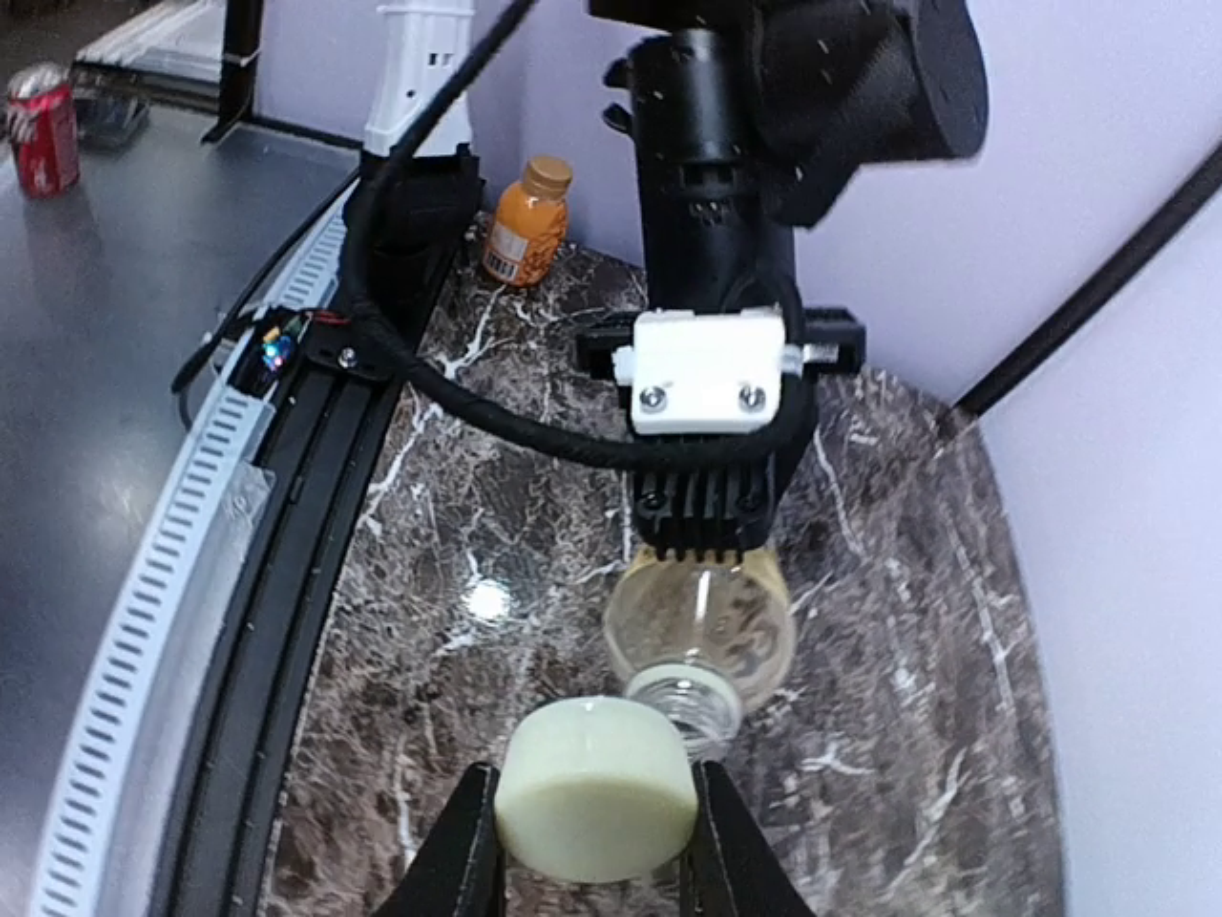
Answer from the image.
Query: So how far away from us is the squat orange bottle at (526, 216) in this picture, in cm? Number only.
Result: 52.0
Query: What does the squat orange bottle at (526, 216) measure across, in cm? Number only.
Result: 6.3
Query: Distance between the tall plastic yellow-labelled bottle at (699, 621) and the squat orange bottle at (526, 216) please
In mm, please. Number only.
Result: 436
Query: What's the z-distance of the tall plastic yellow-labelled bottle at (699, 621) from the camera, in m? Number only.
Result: 0.170
